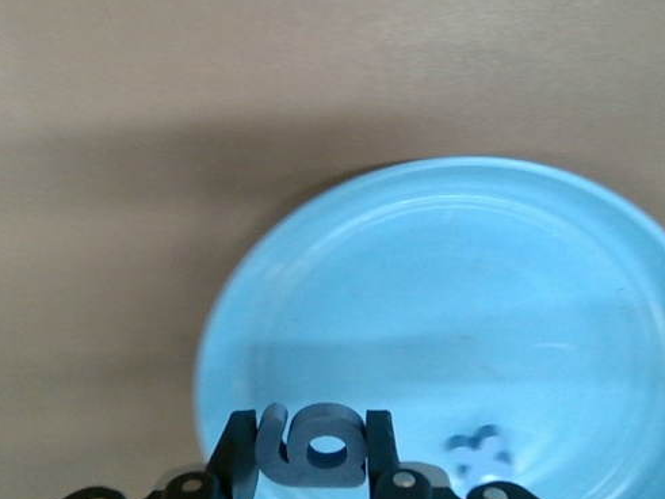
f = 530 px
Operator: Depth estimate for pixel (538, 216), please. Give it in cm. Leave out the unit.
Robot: 19.2
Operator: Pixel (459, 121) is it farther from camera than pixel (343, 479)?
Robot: yep
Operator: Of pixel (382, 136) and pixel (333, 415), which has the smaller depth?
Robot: pixel (333, 415)
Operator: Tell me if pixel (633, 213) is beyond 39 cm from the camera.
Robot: nope
